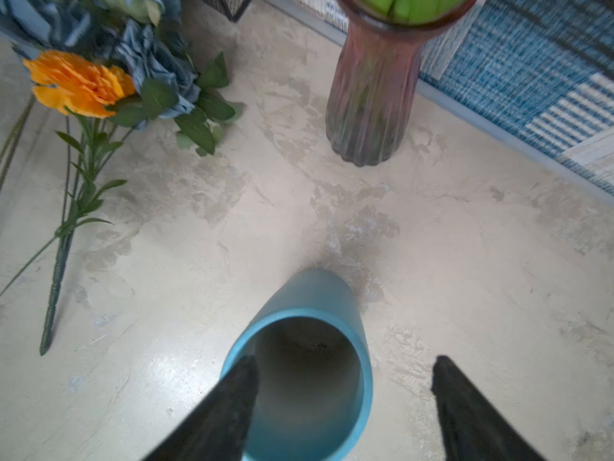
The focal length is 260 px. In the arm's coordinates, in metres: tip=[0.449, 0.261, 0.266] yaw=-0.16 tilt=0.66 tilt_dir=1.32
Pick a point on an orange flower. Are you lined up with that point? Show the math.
Orange flower: pixel (78, 85)
Spot straight below the gripper: (330, 307)
Gap right in the image ≈ -0.220 m
Gap up in the image ≈ 0.187 m
Image right, in the arm's axes = (cos(yaw), sin(yaw)) = (cos(-0.16), sin(-0.16)) = (0.987, -0.159)
Image up, in the arm's axes = (-sin(yaw), cos(yaw)) = (0.159, 0.987)
Move = gap right · image right + gap up · image up = -0.220 · (0.987, -0.159) + 0.187 · (0.159, 0.987) = (-0.187, 0.220) m
Goal = tip + move = (0.449, 0.261) + (-0.187, 0.220) = (0.262, 0.481) m
Length of the move = √((-0.187)² + 0.220²) = 0.289 m
Lined up (within 0.02 m)? 0.289 ≥ 0.02, so no
